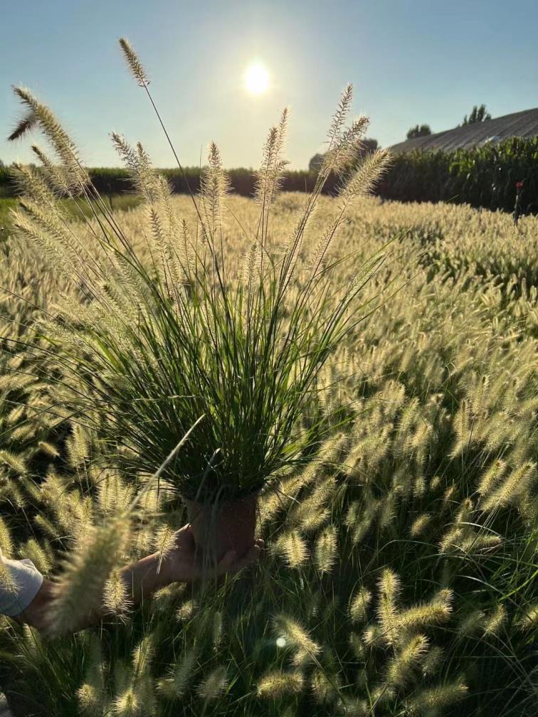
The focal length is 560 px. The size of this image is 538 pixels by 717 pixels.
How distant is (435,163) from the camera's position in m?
18.9

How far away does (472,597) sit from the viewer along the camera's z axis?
5.02ft

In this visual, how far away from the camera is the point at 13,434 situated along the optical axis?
2035 millimetres

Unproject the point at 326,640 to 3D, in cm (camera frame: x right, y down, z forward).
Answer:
(14, 68, 136)

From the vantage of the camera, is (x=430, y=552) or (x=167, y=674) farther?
(x=430, y=552)

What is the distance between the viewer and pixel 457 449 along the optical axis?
1.74 m

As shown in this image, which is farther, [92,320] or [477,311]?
[477,311]

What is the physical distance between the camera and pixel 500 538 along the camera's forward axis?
4.73ft

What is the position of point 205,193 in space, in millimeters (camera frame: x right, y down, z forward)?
(-168, -435, 1483)

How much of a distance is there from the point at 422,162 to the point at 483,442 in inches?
751

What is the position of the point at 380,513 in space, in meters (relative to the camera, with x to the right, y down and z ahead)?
(0.32, 0.45, 1.63)

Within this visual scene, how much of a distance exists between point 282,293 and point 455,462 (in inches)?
38.7

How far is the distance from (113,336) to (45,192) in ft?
1.30

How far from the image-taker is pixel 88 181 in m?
1.35

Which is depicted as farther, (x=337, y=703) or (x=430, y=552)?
(x=430, y=552)

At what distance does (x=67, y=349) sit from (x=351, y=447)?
137cm

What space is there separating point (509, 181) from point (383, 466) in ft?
50.0

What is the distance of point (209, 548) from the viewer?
1.44 meters

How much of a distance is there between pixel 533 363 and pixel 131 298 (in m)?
1.61

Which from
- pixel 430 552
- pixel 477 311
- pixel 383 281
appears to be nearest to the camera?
pixel 430 552

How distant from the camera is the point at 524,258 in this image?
16.5 feet

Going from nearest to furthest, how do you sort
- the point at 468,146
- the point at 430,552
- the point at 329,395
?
1. the point at 430,552
2. the point at 329,395
3. the point at 468,146

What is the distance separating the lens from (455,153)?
62.1ft
